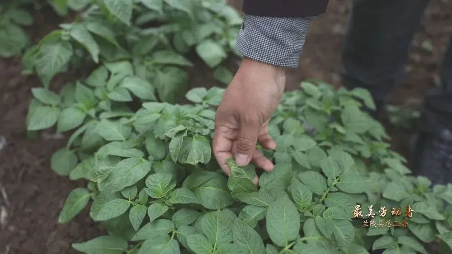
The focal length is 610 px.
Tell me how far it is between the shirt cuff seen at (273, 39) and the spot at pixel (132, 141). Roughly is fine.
About 31 cm

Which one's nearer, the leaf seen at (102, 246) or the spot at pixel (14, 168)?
The leaf seen at (102, 246)

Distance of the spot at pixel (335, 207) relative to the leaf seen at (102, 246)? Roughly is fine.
About 36 cm

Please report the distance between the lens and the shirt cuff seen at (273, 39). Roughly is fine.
About 89 cm

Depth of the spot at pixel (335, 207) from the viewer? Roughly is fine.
About 93 cm

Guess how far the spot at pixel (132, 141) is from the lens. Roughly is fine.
About 103 cm

